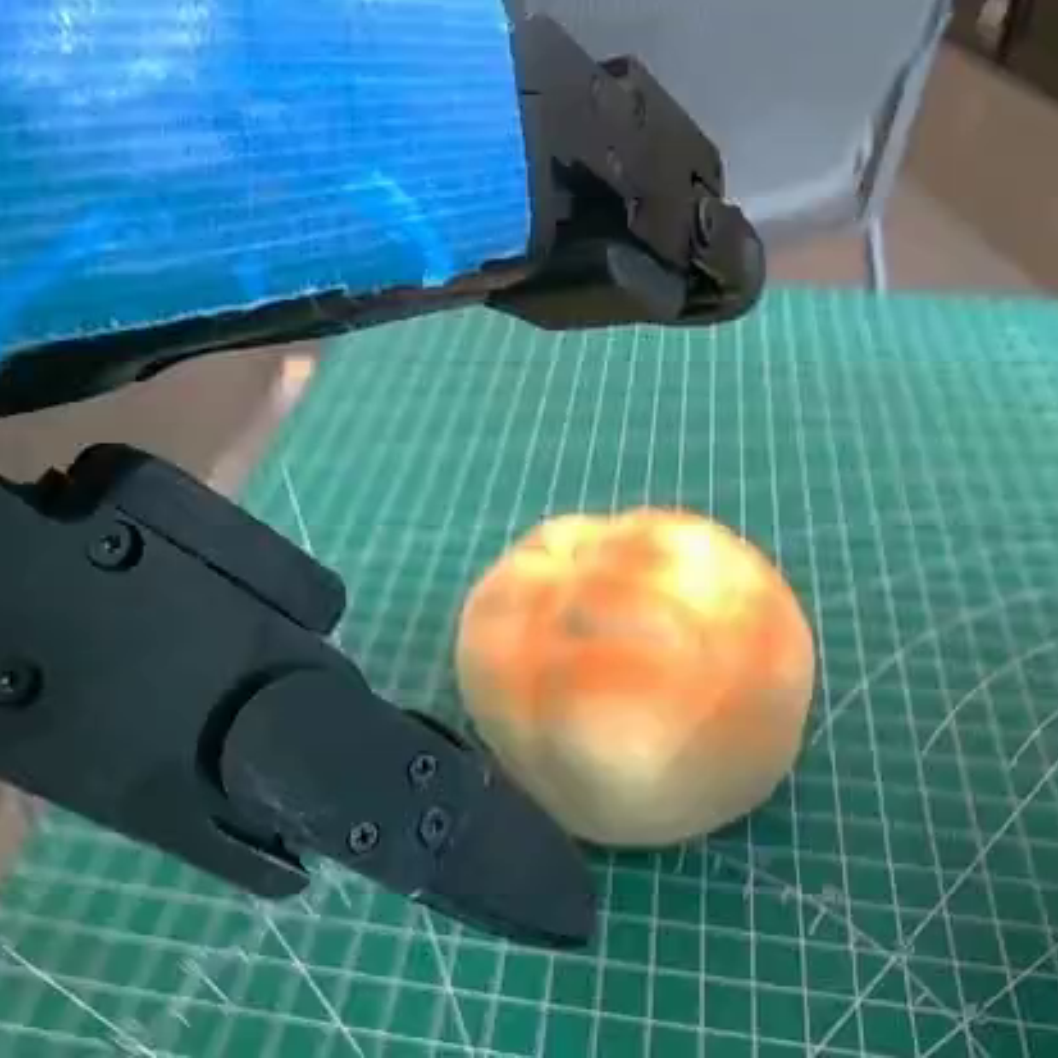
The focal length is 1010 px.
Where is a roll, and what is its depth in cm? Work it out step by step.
Pixel: (644, 669)
Edge pixels: (531, 531), (752, 807)
Apparent span = sqrt((752 - 531)^2 + (807 - 531)^2) = 354 px
Actual span: about 7.3 cm
Depth = focal length * actual span / apparent span = 1010 * 7.3 / 354 = 20.8 cm
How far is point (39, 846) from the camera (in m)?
0.21
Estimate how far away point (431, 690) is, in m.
0.24
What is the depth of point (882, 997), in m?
0.18
